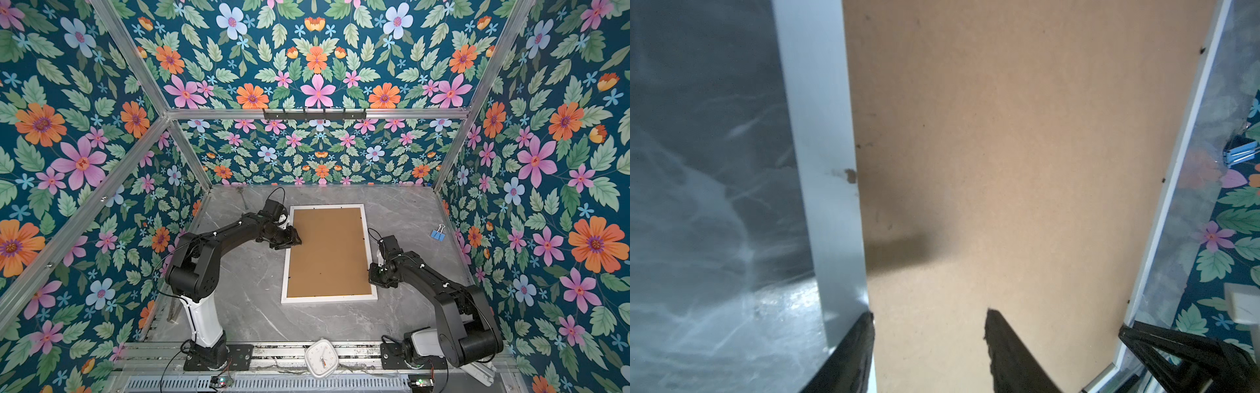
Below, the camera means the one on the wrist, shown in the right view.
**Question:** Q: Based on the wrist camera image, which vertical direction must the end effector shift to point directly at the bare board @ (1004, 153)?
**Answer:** up

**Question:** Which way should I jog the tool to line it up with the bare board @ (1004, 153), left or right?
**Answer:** right

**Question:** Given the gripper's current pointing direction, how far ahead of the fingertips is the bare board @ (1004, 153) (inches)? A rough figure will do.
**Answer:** 2

